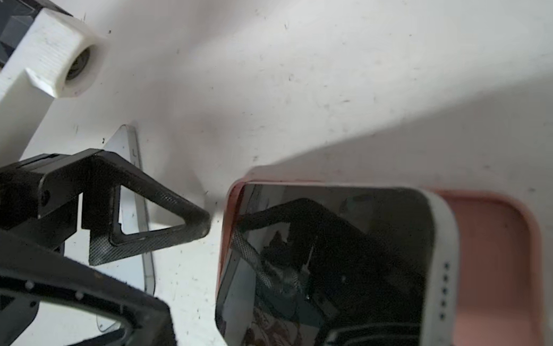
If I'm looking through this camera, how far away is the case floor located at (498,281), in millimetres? ~128 millimetres
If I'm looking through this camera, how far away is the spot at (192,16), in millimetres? ~284 millimetres
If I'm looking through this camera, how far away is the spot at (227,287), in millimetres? ~188 millimetres
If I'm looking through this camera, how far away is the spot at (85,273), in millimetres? ~132 millimetres
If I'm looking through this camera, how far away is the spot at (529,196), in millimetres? ~124 millimetres
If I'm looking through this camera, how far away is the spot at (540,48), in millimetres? ~124 millimetres
